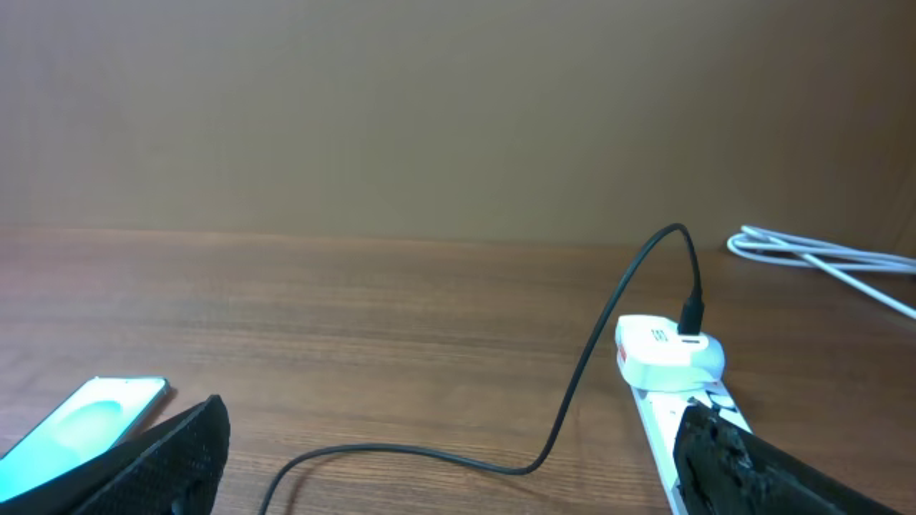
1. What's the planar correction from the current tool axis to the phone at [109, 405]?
Left: 260 mm / down: 175 mm.
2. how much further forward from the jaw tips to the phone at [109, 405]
Approximately 194 mm.
